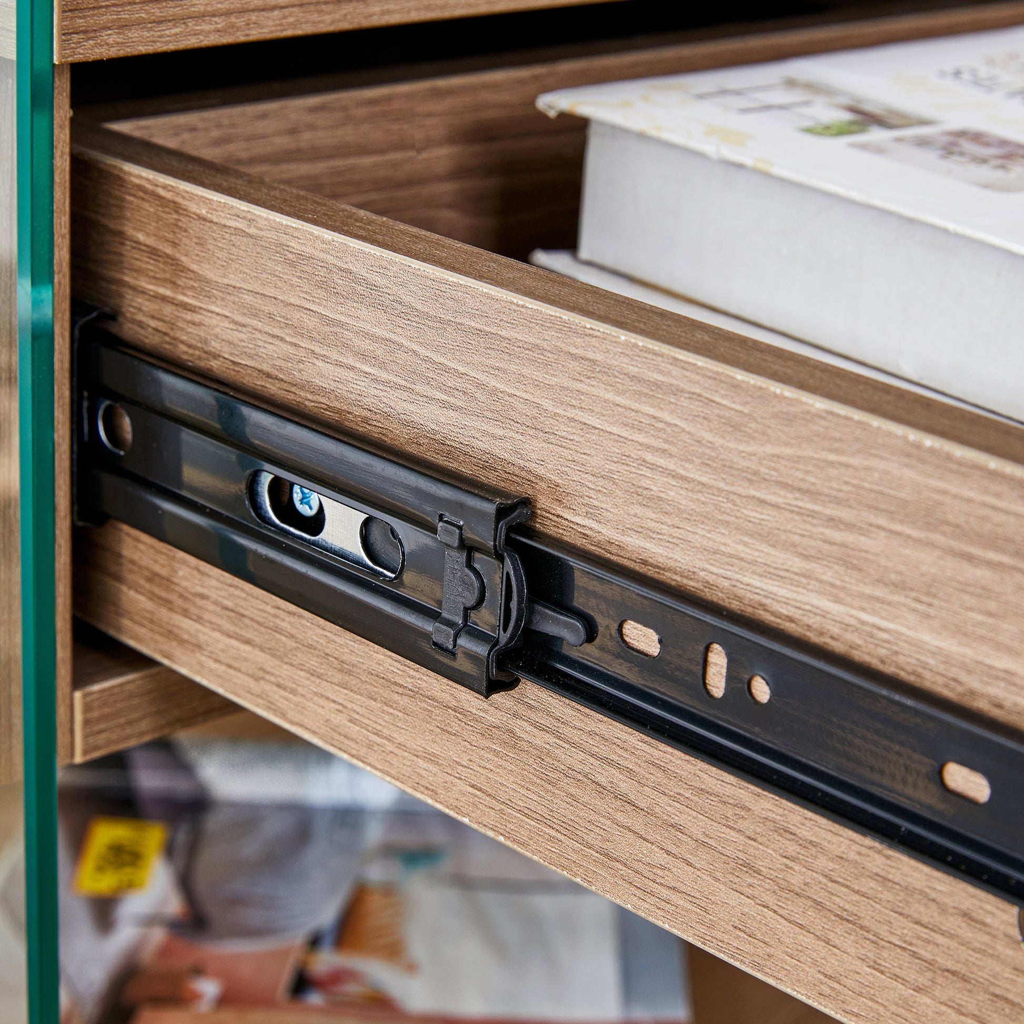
(1) Need depth of the yellow label at (118, 856) from the camera. [centimeters] Number only.
Solution: 59.9
(2) Give me the direct distance from the spot at (708, 12) to the yellow label at (118, 856). [centimeters] Number only.
Solution: 32.1
(3) depth of the spot at (708, 12)
[centimeters] Number only.
Solution: 42.6
(4) quick q: the spot at (379, 478) under 60cm from the cam? (Y/N)
Solution: Y.
(5) camera to the spot at (499, 780) distance pls
[centimeters] Number only.
Solution: 29.2
